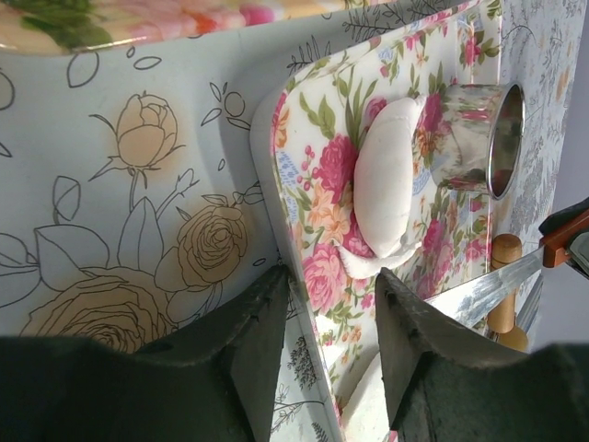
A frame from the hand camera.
If you stretched a string from point (34, 29) straight to point (222, 370), how long would it be? -> Around 6.7 centimetres
From where this photo was taken, how far away is point (433, 168)? -> Around 22.7 centimetres
Are the camera and point (34, 29) separated by more than 4 centimetres? (Y/N) -> Y
What's farther from the viewpoint: point (384, 191) or point (222, 370)? -> Point (384, 191)
What's the camera's distance to point (339, 37)? -> Around 15.2 centimetres
farther from camera: point (475, 123) or point (494, 250)? -> Point (494, 250)
Can you measure point (433, 168) to point (475, 123)? -> Around 3.5 centimetres
Tell me the distance between point (339, 37) and point (494, 250). -> Around 30.8 centimetres
